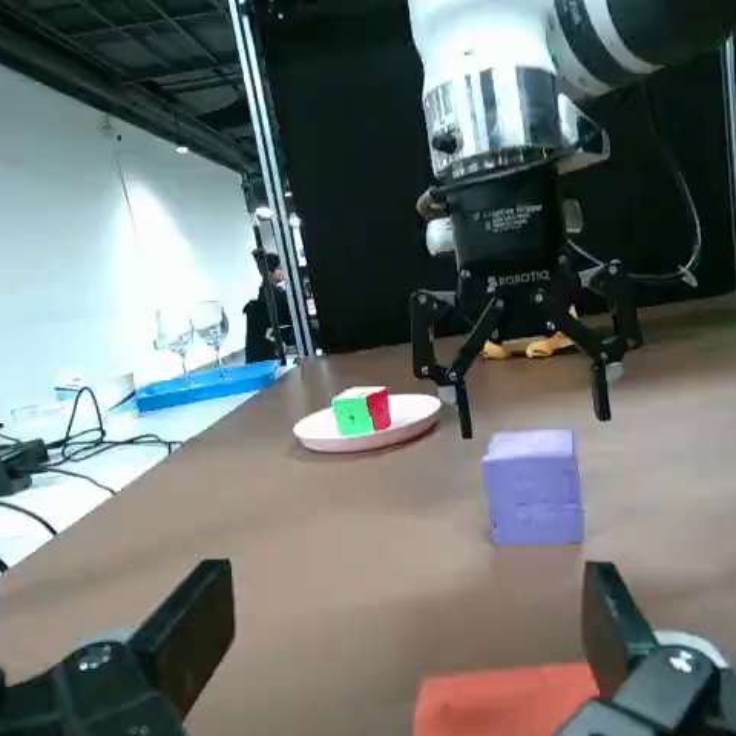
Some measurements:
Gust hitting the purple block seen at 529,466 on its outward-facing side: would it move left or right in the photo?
left
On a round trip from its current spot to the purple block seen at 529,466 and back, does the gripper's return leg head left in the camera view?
yes
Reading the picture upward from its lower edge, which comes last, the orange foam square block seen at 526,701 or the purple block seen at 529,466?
the purple block
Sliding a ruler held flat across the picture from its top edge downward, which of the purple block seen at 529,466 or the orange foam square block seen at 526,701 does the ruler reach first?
the purple block
